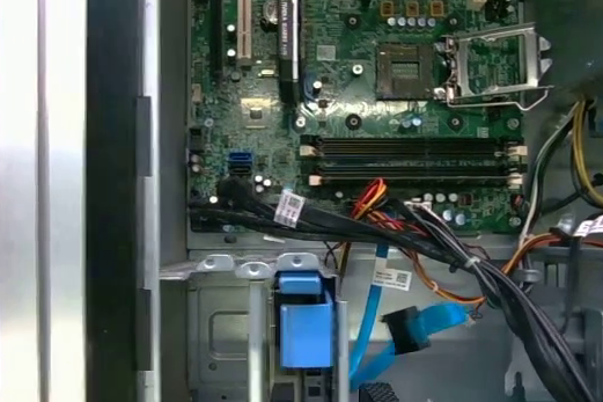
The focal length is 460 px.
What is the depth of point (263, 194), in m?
0.331
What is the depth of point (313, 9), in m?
0.337
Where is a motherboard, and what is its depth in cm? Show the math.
Location: (342, 74)
Endpoints: (191, 83), (518, 89)
Size in pixels = sqrt((518 - 191)^2 + (89 - 83)^2) = 327 px
Real size: about 23.1 cm
Depth = focal length * real size / size in pixels = 460 * 23.1 / 327 = 32.5 cm
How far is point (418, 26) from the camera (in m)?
0.336
